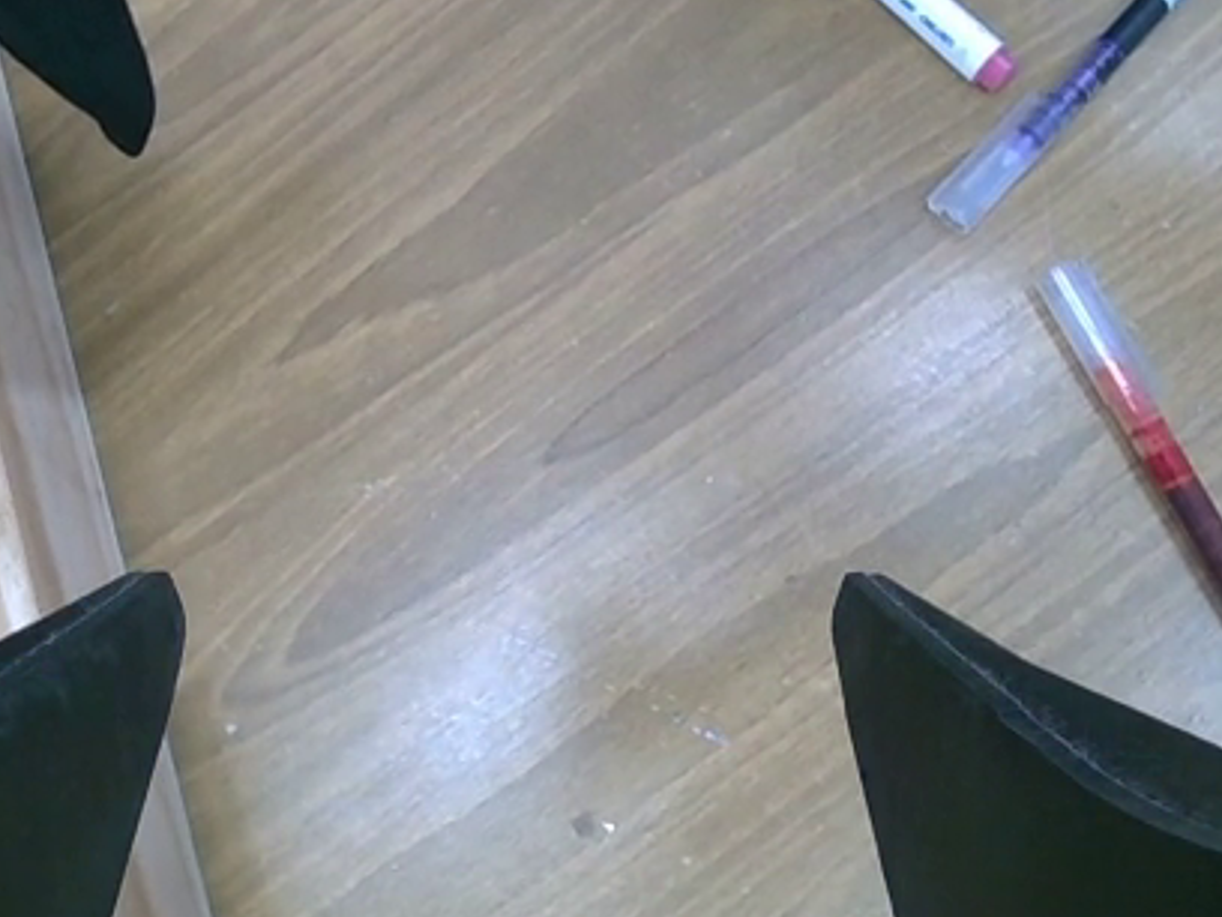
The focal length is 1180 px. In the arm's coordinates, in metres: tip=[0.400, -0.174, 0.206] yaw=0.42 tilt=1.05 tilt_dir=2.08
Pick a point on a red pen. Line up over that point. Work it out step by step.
Red pen: pixel (1190, 507)
Where the gripper would land: (632, 632)
Gap right in the picture: about 0.148 m
Gap up in the picture: about 0.030 m
Picture right, in the arm's axes = (cos(yaw), sin(yaw)) = (cos(0.42), sin(0.42)) = (0.913, 0.408)
Picture up, in the arm's axes = (-sin(yaw), cos(yaw)) = (-0.408, 0.913)
Move = gap right * picture right + gap up * picture up = 0.148 * (0.913, 0.408) + 0.030 * (-0.408, 0.913) = (0.123, 0.088) m
Target = tip + move = (0.400, -0.174) + (0.123, 0.088) = (0.523, -0.086) m
Distance to move = sqrt(0.123^2 + 0.088^2) = 0.151 m
Already lined up (within 0.02 m)? 0.151 >= 0.02, so no
